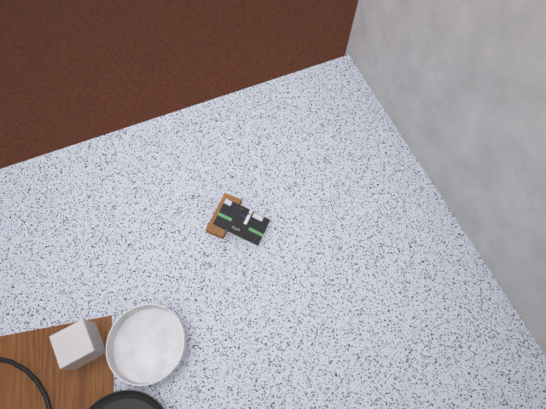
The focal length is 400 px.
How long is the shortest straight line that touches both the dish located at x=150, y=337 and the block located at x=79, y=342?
0.008 metres
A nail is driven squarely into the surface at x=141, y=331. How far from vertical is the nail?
0 deg
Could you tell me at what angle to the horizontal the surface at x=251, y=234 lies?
12 deg
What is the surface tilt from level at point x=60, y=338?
0 deg
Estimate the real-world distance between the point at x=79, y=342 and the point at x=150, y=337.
0.101 metres
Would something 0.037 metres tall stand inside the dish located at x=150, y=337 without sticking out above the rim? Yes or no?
no
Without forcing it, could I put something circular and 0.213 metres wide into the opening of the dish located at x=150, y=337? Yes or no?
no
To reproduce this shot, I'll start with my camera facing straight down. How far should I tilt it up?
24 deg
